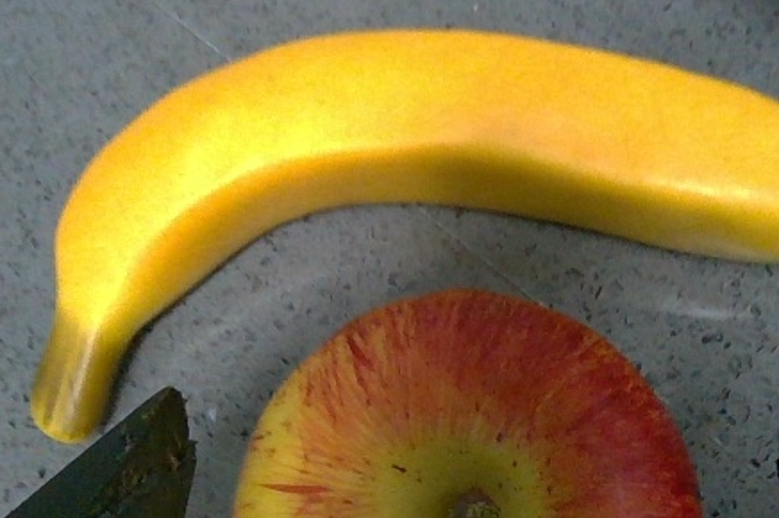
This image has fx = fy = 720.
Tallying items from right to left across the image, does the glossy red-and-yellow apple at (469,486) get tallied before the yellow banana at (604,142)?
no
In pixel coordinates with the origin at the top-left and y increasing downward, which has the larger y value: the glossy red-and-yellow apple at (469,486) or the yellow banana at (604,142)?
the glossy red-and-yellow apple
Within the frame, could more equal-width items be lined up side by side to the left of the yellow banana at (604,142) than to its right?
yes
